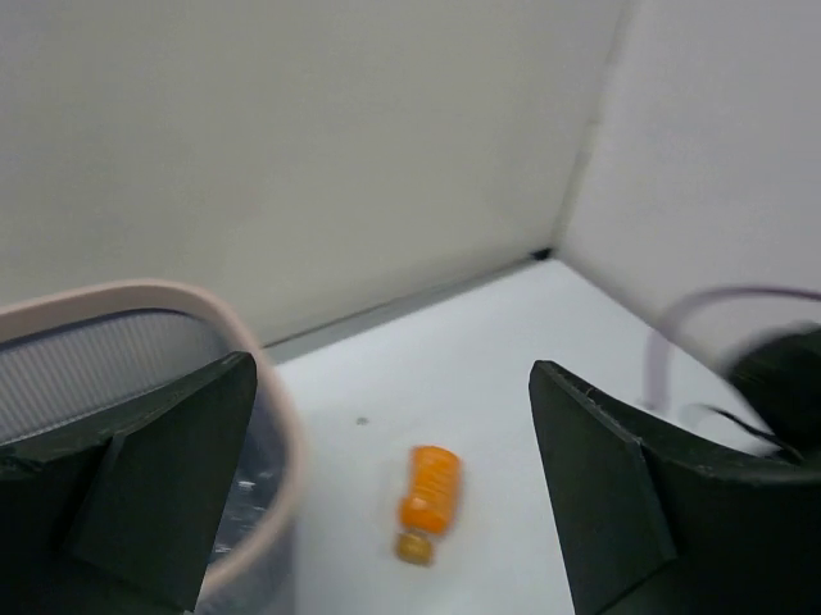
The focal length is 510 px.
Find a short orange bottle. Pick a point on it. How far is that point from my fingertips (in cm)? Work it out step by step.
Where the fingertips would meet: at (389, 368), depth ≈ 14.9 cm
Short orange bottle: at (429, 505), depth ≈ 52.9 cm
Forward = object depth - fingertip depth = 52.9 - 14.9 = 38.0 cm
Right of the fingertips ≈ 2.6 cm
Down from the fingertips ≈ 18.7 cm
Distance = sqrt(forward^2 + right^2 + down^2) = sqrt(38.0^2 + 2.6^2 + 18.7^2) = 42.4 cm
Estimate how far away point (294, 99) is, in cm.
54.8
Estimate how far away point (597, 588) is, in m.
0.096
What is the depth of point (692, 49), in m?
0.684
